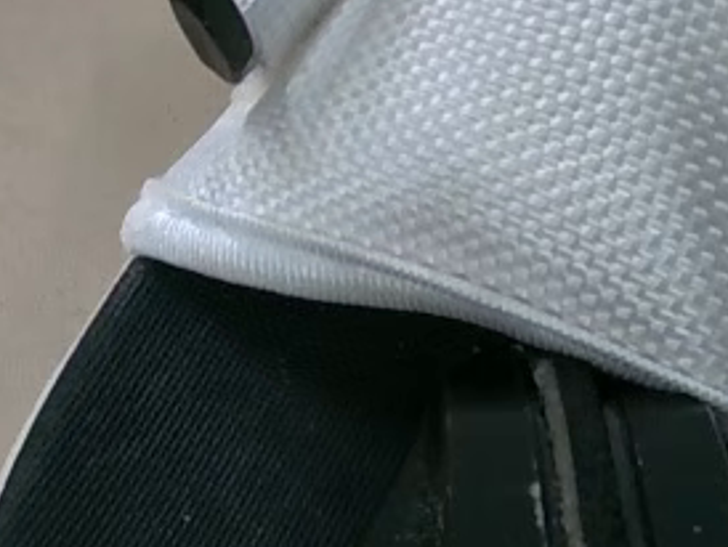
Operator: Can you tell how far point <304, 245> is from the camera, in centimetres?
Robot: 8.8 centimetres or so.
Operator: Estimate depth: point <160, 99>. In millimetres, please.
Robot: Approximately 145 millimetres.
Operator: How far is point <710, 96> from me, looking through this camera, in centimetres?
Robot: Maybe 8.1 centimetres.
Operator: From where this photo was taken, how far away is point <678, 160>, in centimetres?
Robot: Maybe 8.0 centimetres.
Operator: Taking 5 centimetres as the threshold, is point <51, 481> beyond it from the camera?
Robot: yes
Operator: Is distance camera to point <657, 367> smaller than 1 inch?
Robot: no
